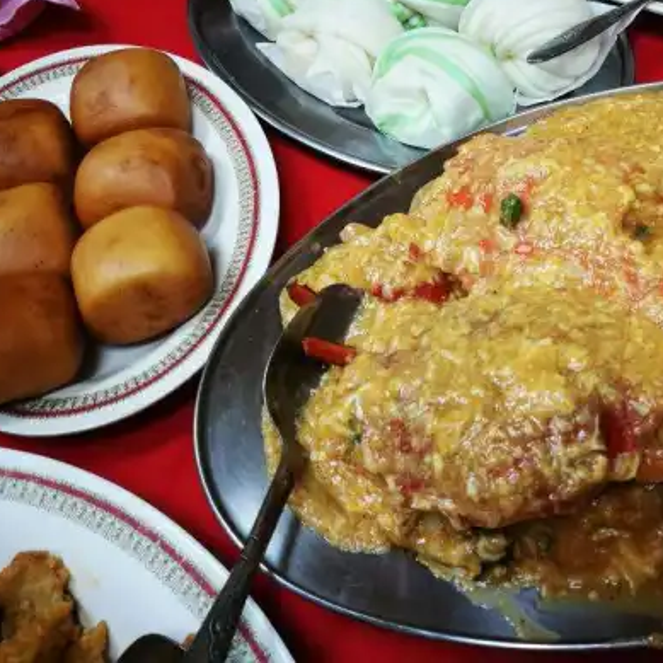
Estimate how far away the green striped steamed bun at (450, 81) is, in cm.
44.8
